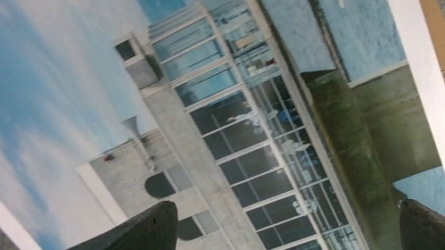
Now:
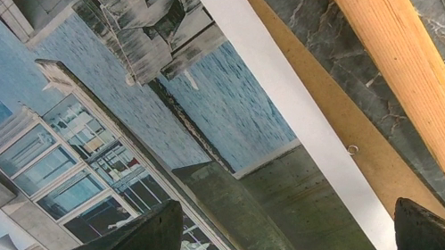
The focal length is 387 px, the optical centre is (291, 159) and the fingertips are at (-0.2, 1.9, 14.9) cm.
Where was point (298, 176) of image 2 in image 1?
[398, 91]
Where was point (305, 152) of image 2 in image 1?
[409, 71]
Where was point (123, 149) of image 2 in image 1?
[267, 49]
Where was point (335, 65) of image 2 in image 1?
[444, 8]
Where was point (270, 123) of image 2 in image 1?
[389, 43]
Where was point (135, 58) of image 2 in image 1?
out of view
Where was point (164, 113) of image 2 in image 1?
[311, 23]
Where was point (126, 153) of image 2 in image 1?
[268, 53]
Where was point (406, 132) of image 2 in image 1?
out of view
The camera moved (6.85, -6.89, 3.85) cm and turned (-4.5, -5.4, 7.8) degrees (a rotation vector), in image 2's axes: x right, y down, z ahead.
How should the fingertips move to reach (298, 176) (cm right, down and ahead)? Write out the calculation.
Match in image 1: (398, 91)
Lens distortion: small
With the camera's turn undone = (398, 91) rotated by (4.5, 5.4, -7.8) degrees = (428, 39)
Shift in y = 39 − 176 = -137 px
Pixels from centre = 39 − 159 = -120 px
Depth = (focal length × move down − pixels from centre × move ahead) / shift = (387 × (-6.89) − (-120) × 3.85) / (-137) = (-2666.43 − (-462)) / (-137) = -2204.43 / (-137) = 16.1 cm
Right of the camera = (x − centre x) × depth / focal length = (298 − 291) × 16.1 / 387 = 0.3 cm
Down from the camera = (y − centre y) × depth / focal length = (176 − 159) × 16.1 / 387 = 0.7 cm
Offset = (right, down, depth) − fingertips = (0.3, 0.7, 16.1) − (-0.2, 1.9, 14.9) = (0.5, -1.2, 1.2) cm
Is that point where the fingertips would close? no
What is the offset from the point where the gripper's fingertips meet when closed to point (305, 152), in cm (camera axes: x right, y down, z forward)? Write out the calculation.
Match in image 1: (409, 71)
Lens distortion: small
With the camera's turn undone = (409, 71) rotated by (4.5, 5.4, -7.8) degrees = (437, 16)
Shift in y = 16 − 152 = -136 px
Pixels from centre = 16 − 159 = -143 px
Depth = (focal length × move down − pixels from centre × move ahead) / shift = (387 × (-6.89) − (-143) × 3.85) / (-136) = (-2666.43 − (-550.55)) / (-136) = -2115.88 / (-136) = 15.6 cm
Right of the camera = (x − centre x) × depth / focal length = (305 − 291) × 15.6 / 387 = 0.6 cm
Down from the camera = (y − centre y) × depth / focal length = (152 − 159) × 15.6 / 387 = -0.3 cm
Offset = (right, down, depth) − fingertips = (0.6, -0.3, 15.6) − (-0.2, 1.9, 14.9) = (0.8, -2.2, 0.7) cm
Is that point where the fingertips would close? no
